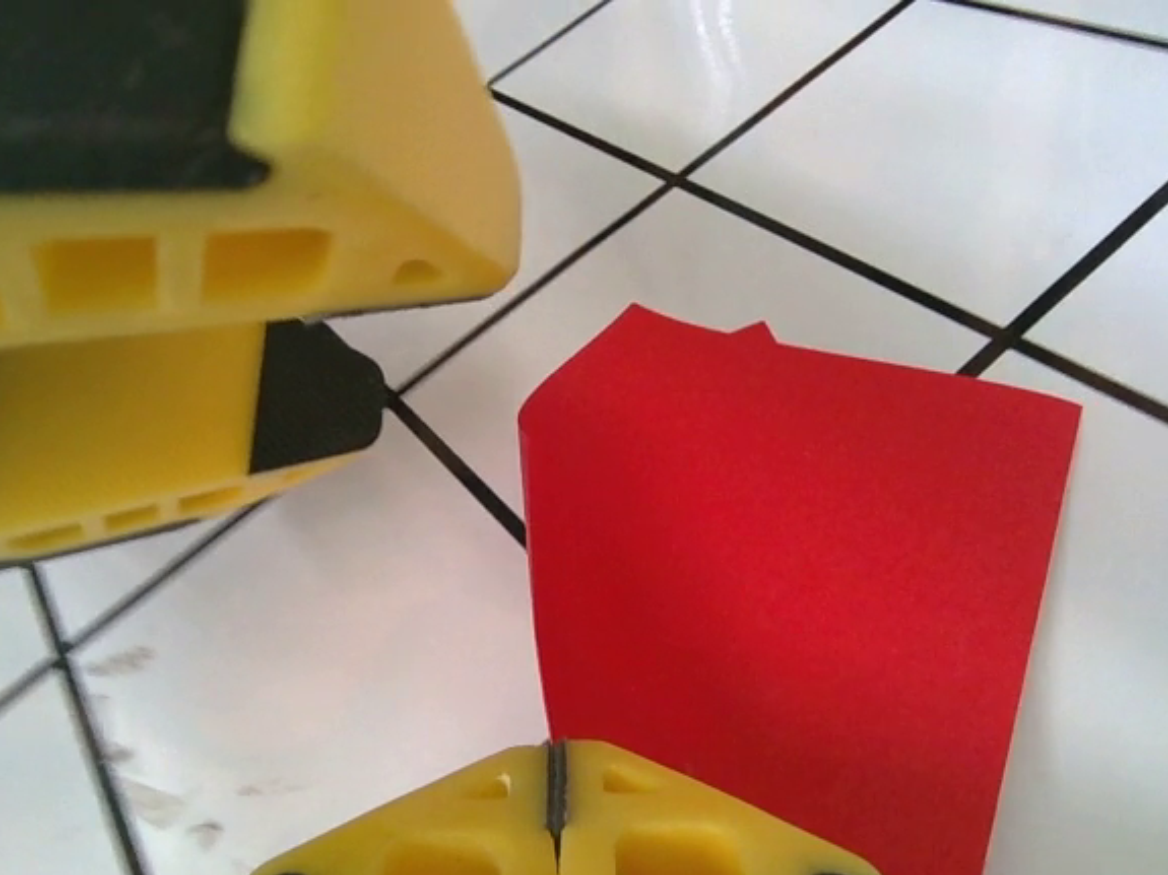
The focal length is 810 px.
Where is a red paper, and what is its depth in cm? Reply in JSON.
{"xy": [793, 543], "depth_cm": 14.9}
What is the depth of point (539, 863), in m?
0.07
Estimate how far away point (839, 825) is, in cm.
12.2
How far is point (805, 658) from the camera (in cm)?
13.7
